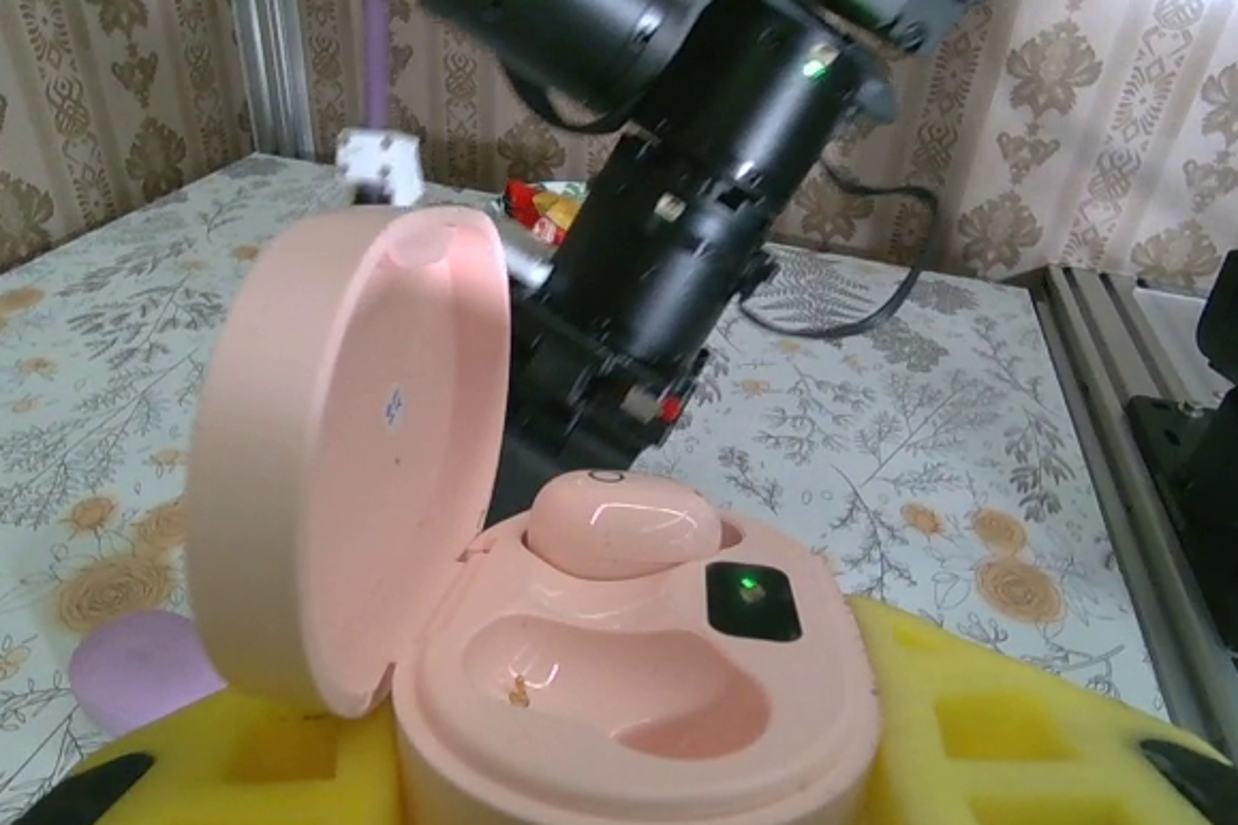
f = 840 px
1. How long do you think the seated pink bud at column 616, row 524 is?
about 2 centimetres
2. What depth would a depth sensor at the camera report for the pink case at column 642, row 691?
about 7 centimetres
